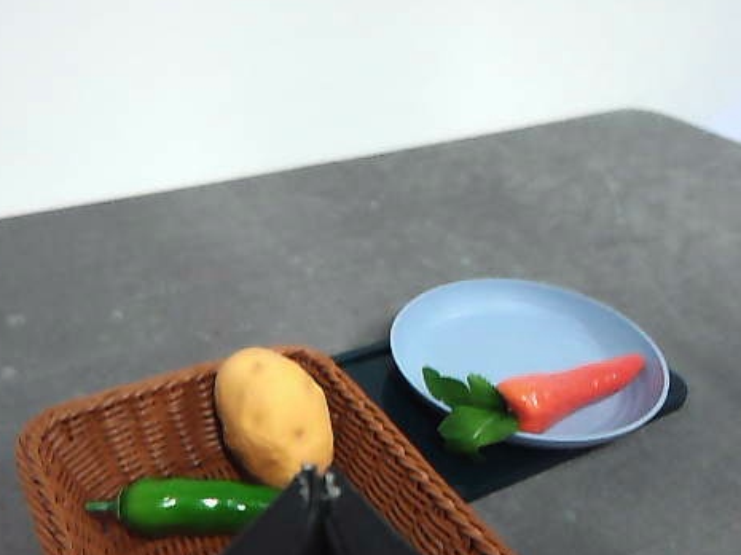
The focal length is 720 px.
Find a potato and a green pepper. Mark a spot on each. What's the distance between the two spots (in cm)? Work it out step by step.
Potato: pixel (270, 404), depth ≈ 40.7 cm
Green pepper: pixel (153, 504), depth ≈ 39.0 cm
Difference across the image ≈ 8.1 cm
Depth difference = 40.7 − 39.0 = 1.7 cm
Straight-line distance = √(difference across the image² + depth difference²) = √(8.1² + 1.7²) = 8.3 cm
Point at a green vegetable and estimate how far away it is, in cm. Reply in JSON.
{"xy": [478, 420], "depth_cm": 47.2}
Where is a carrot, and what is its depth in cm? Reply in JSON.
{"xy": [539, 399], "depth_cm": 48.6}
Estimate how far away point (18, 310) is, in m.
0.607
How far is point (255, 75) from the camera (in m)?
0.792
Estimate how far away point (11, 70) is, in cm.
66.9
